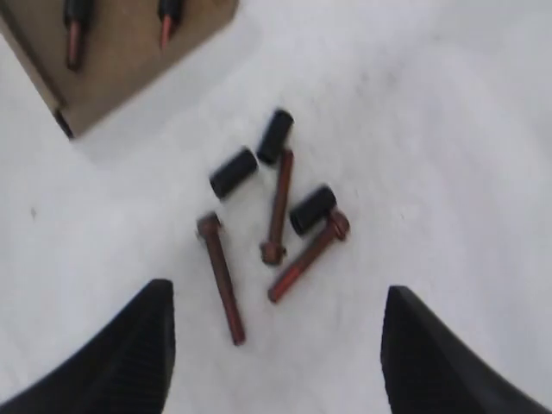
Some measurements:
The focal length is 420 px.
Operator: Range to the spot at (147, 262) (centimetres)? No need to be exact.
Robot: Along the camera's viewing axis, the spot at (147, 262) is 25 cm out.
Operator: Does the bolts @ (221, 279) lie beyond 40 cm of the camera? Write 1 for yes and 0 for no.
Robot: 0
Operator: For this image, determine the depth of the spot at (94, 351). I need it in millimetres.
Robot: In this image, the depth of the spot at (94, 351) is roughly 82 mm.
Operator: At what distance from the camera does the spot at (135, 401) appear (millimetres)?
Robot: The spot at (135, 401) appears at a camera distance of 88 mm.
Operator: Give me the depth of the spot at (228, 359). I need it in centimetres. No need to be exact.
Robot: The estimated depth of the spot at (228, 359) from the camera is 25 cm.
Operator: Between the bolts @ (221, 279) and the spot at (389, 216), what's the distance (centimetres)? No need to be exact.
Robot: From the bolts @ (221, 279) to the spot at (389, 216) it is 12 cm.
